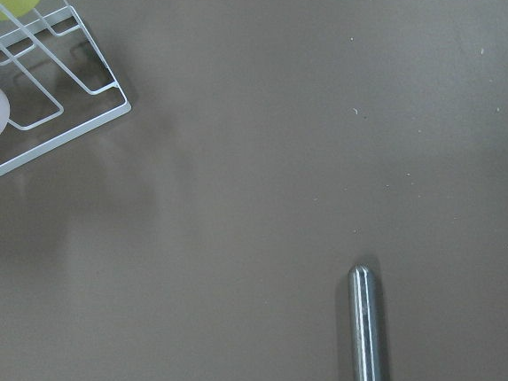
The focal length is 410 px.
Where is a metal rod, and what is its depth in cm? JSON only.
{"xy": [361, 277], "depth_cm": 37.3}
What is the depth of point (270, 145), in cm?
41.1
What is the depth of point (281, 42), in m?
0.44
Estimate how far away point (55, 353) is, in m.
0.35
